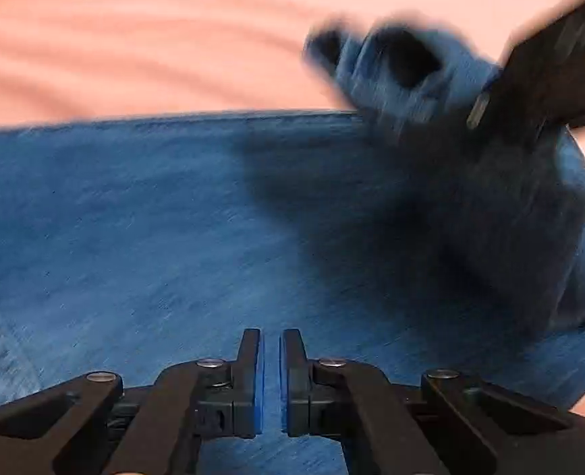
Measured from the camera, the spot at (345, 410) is 9.5 centimeters away.
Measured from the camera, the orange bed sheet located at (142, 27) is 33.1 centimeters away.
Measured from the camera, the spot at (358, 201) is 27.0 centimeters away.
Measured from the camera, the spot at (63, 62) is 29.1 centimeters away.
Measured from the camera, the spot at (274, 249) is 23.9 centimeters away.
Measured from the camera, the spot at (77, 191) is 23.3 centimeters away.
